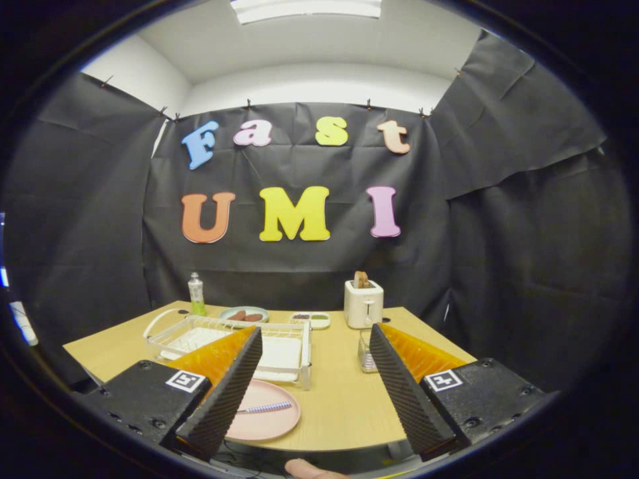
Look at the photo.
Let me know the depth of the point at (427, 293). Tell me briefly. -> The distance from the camera to the point at (427, 293) is 105.2 cm.
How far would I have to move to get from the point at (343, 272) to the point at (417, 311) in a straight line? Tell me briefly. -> Between the point at (343, 272) and the point at (417, 311), the distance is 50.3 cm.
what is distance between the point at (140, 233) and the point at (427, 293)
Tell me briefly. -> The distance from the point at (140, 233) to the point at (427, 293) is 169.6 cm.
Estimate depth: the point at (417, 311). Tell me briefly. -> The point at (417, 311) is at a depth of 104.4 cm.
